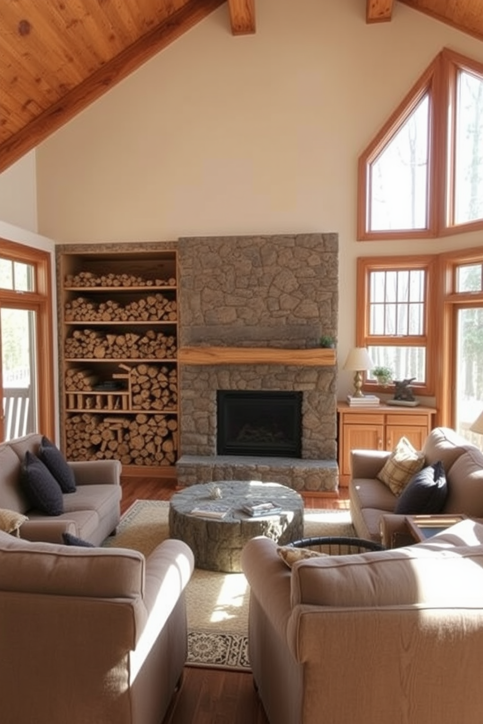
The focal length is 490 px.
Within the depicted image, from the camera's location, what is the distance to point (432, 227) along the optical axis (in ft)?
17.0

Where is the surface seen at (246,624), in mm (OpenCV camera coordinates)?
(26, 1500, 2777)

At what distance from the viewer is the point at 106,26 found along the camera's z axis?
181 inches

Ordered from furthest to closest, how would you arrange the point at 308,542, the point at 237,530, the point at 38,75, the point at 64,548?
1. the point at 38,75
2. the point at 237,530
3. the point at 308,542
4. the point at 64,548

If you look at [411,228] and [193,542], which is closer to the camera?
[193,542]

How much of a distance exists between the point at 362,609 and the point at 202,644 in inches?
57.8

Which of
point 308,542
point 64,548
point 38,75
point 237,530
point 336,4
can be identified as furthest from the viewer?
point 336,4

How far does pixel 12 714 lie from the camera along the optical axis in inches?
65.7

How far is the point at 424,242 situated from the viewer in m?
5.24

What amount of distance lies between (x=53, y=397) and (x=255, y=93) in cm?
409

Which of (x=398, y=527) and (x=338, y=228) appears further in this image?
(x=338, y=228)

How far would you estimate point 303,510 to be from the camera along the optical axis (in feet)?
12.2

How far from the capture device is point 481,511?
8.57 feet

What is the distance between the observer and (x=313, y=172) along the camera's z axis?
535cm

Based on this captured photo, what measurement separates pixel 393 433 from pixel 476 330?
131 cm

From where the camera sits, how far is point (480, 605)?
5.00 feet

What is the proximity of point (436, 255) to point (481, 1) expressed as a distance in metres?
2.28

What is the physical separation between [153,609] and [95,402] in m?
4.31

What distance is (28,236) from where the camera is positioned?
195 inches

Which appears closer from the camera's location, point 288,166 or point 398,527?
point 398,527

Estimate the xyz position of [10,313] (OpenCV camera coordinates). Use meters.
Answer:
(-2.31, -0.49, 4.86)

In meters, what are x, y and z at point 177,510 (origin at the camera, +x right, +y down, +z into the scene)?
(-0.46, 1.07, 3.51)

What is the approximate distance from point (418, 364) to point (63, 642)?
15.3 feet
